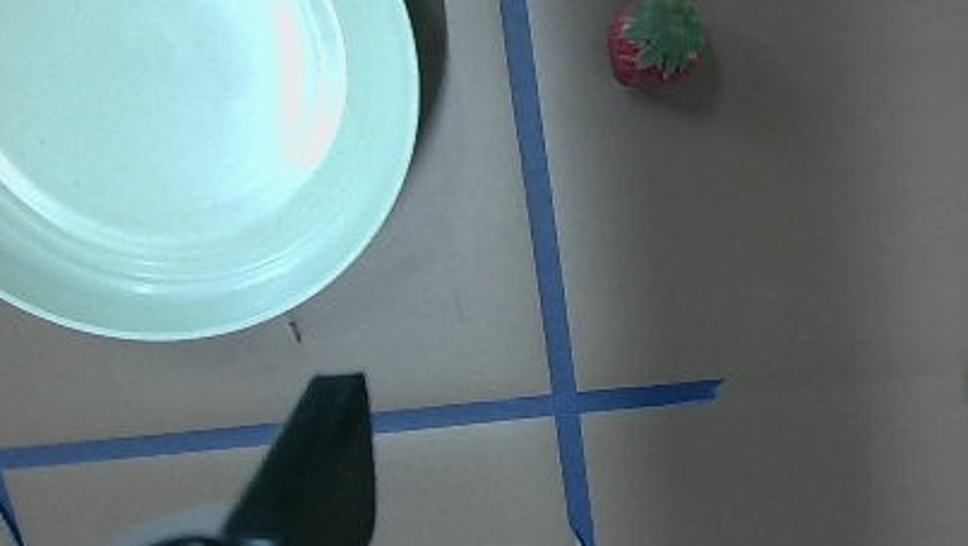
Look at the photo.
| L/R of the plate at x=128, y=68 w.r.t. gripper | left |
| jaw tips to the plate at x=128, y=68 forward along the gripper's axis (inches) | 9.5 |
